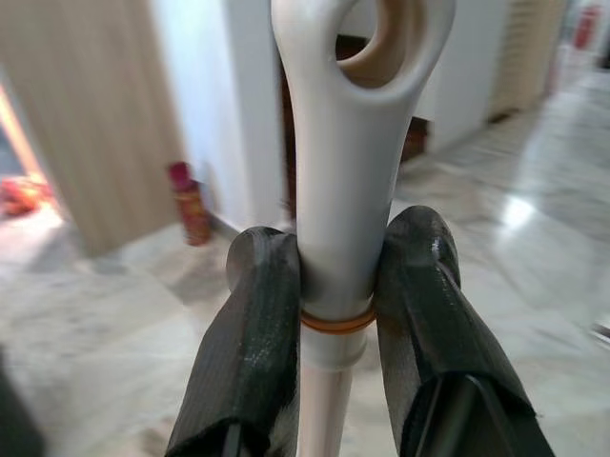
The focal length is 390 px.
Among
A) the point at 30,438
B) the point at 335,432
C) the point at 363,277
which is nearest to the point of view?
the point at 363,277

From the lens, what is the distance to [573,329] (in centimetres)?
104.7

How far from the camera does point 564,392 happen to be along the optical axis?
3.003ft

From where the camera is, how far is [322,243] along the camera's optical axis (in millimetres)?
83

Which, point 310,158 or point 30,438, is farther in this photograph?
point 30,438

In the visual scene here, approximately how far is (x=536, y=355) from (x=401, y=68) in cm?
113.7

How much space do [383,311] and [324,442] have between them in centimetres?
8.3

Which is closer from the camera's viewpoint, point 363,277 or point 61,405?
point 363,277

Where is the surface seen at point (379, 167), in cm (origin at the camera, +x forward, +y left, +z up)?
(7.3, -1.4, 1.1)

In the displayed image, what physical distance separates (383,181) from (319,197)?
1.3 centimetres

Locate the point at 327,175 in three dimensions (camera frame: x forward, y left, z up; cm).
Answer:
(7.4, -0.4, 1.0)

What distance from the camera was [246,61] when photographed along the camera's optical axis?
1026mm

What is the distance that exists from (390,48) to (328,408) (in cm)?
10.8

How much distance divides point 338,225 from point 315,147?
0.057ft

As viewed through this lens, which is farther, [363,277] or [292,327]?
[363,277]

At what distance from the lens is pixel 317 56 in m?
0.061

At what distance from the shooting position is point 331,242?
82 millimetres

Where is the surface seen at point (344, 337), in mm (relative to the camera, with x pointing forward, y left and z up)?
(100, -10, -29)

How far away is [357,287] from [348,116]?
0.137 ft

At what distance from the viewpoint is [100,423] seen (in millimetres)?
904

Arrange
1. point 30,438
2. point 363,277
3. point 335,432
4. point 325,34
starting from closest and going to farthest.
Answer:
1. point 325,34
2. point 363,277
3. point 335,432
4. point 30,438

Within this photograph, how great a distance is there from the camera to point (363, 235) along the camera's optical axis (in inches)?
3.22

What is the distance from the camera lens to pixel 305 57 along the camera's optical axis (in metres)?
0.061
